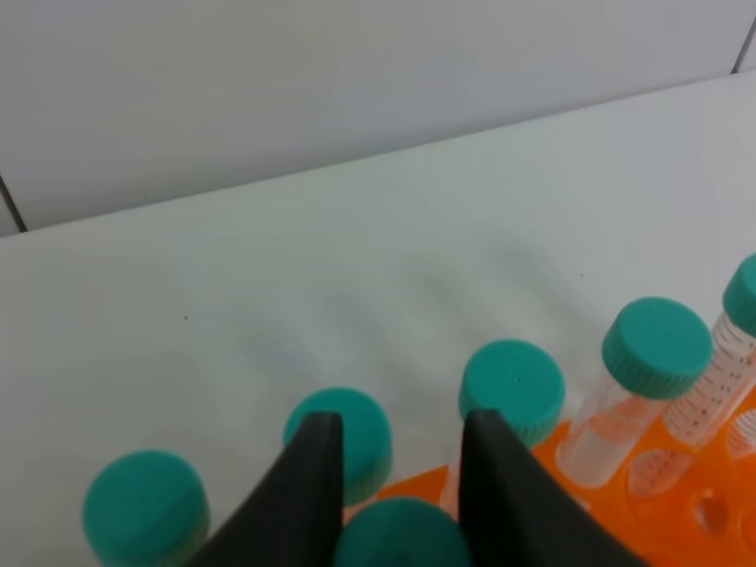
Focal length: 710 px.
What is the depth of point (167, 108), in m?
0.31
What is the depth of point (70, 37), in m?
0.27
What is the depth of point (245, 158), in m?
0.34
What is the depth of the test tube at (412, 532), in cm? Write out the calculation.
Real span ~ 1.6 cm
Edge pixels: (343, 532), (460, 532)
Span in pixels = 460 - 343 = 117 px
Distance = focal length * real span / span in pixels = 710 * 1.6 / 117 = 9.7 cm
